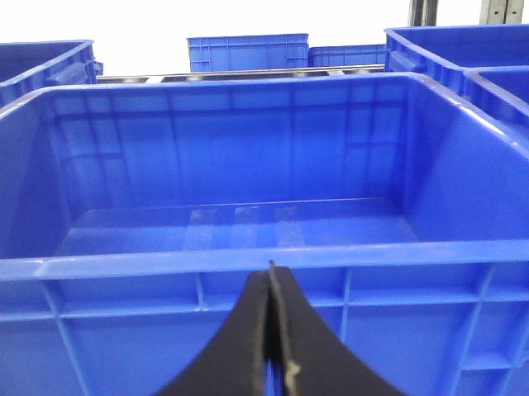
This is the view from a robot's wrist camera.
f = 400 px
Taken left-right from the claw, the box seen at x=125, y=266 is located 60 millimetres to the left.
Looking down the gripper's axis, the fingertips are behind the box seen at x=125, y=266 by 51 millimetres.
